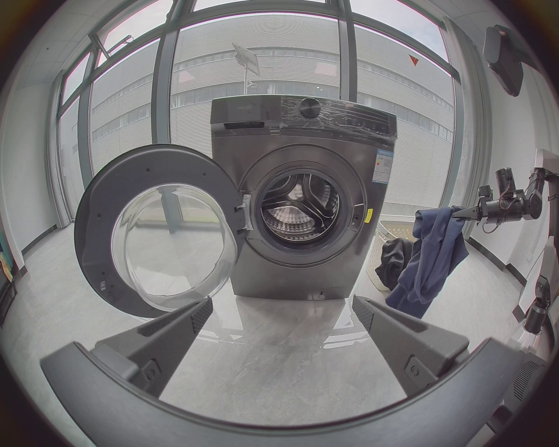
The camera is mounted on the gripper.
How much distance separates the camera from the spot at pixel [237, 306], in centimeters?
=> 66.7
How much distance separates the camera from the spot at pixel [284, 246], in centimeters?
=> 56.9
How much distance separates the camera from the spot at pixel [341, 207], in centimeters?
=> 49.0
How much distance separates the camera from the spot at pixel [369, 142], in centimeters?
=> 38.7
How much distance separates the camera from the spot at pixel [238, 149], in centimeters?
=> 41.9
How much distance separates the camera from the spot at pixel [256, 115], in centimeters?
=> 36.7
